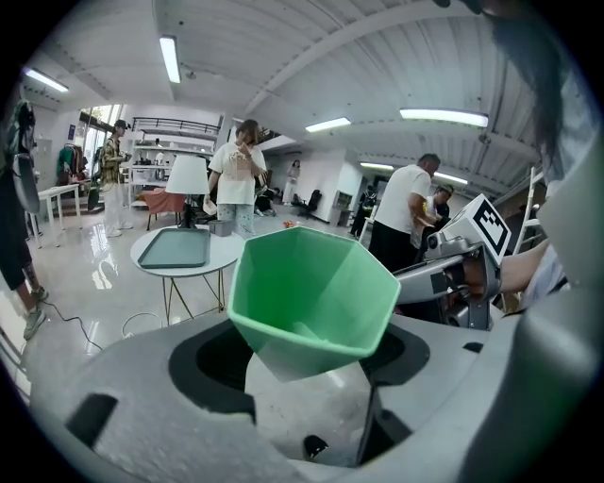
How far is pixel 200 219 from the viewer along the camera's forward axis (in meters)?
2.366

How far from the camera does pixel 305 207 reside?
5321 millimetres

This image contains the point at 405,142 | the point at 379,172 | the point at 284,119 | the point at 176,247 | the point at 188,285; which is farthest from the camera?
the point at 379,172

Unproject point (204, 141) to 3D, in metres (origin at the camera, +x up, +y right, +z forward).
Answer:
(2.476, -2.463, 2.711)

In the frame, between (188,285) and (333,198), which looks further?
(333,198)

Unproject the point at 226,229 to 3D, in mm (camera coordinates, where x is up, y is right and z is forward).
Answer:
(56, -380, 653)

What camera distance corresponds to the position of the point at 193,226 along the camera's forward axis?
64.5cm

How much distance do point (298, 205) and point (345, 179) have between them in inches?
77.15

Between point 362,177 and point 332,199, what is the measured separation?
5.474ft

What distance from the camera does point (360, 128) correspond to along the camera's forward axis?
2.744 m

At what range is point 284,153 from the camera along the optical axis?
5.726 m

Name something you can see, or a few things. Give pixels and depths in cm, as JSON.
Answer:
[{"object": "round counter", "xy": [232, 257], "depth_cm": 51.0}, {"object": "tray", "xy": [176, 248], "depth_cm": 44.2}]

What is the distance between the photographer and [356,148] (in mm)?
3953

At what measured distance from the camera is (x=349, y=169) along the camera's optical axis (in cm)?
451.6

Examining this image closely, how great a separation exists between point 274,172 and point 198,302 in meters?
6.277

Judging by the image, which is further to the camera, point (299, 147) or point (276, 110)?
point (299, 147)

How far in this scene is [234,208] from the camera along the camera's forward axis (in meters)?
1.360

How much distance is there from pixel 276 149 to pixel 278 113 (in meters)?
2.826
